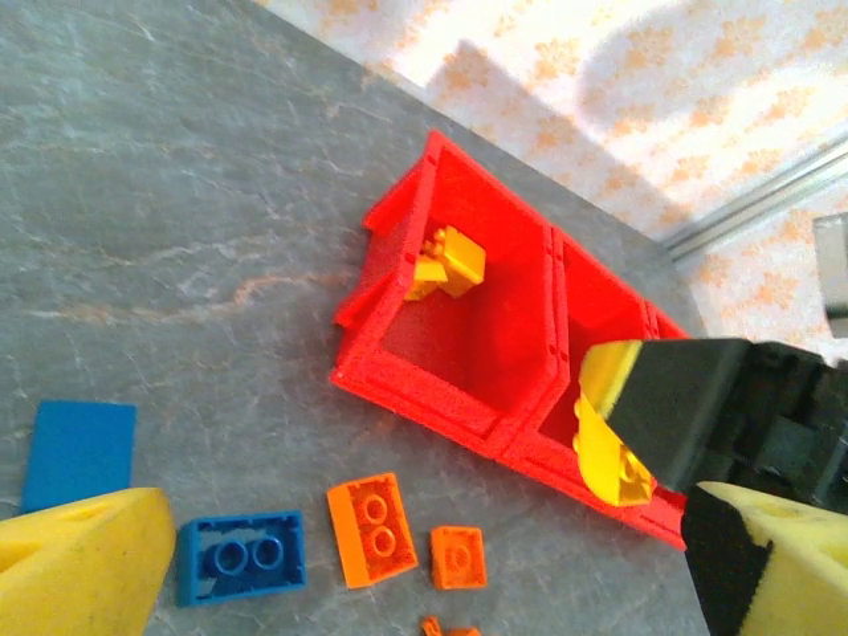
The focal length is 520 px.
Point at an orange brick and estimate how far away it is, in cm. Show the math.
Location: (374, 529)
Endpoints: (358, 480), (383, 579)
Apparent span = √((383 - 358)² + (579 - 480)²) = 102 px
True span ≈ 4.8 cm
Depth = focal length × true span / apparent span = 520 × 4.8 / 102 = 24.5 cm
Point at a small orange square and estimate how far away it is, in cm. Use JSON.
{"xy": [460, 558], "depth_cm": 29.9}
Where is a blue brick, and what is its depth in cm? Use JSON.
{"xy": [241, 558], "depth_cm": 21.6}
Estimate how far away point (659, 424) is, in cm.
18.9
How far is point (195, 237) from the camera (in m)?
0.292
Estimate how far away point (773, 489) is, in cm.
16.1
